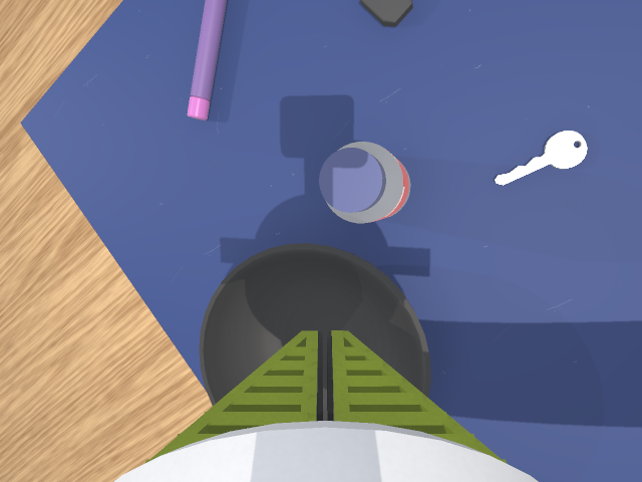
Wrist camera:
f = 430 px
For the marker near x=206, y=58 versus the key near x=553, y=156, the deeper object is the marker.
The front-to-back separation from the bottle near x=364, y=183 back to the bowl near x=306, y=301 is 0.102 m.
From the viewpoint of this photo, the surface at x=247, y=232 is 0.313 m away.
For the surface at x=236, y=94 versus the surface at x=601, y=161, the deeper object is the surface at x=236, y=94.
